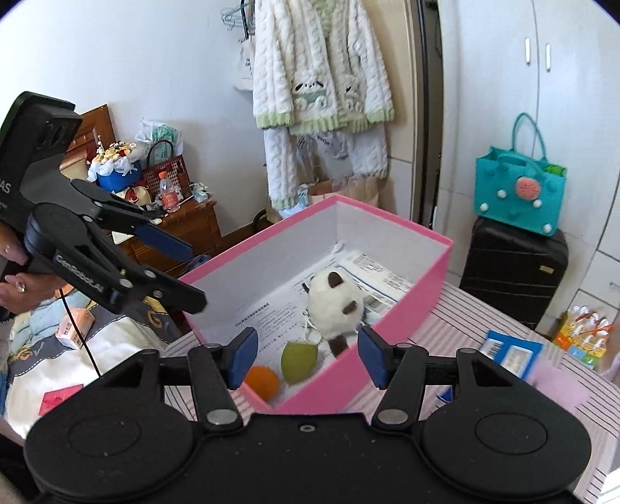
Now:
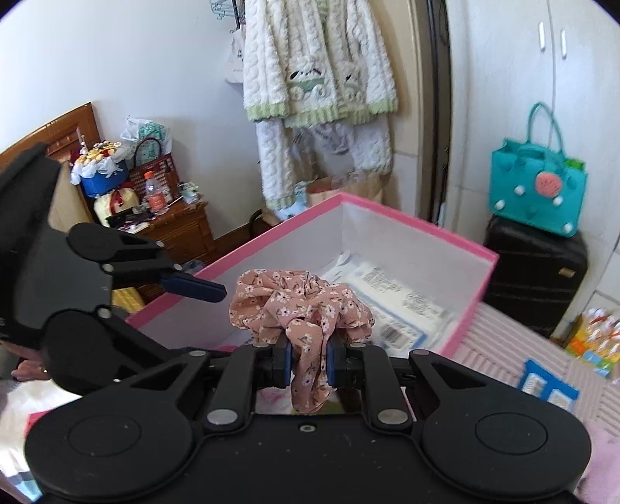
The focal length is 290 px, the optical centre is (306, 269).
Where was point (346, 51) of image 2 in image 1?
[347, 64]
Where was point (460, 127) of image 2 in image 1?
[451, 136]
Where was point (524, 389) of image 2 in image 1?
[482, 349]
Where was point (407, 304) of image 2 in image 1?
[387, 281]
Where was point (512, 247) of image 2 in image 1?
[496, 246]
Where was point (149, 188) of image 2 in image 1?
[163, 187]
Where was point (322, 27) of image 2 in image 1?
[325, 42]
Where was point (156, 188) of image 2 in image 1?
[169, 187]
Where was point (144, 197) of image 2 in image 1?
[157, 195]
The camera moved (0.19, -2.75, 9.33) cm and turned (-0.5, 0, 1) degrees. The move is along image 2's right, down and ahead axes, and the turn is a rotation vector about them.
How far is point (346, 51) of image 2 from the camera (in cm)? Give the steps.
In image 1: (347, 64)
Lens distortion: too large to triangulate
Depth ≈ 79.1 cm
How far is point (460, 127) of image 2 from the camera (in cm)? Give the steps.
In image 1: (451, 136)
Lens distortion: too large to triangulate
Depth ≈ 79.0 cm
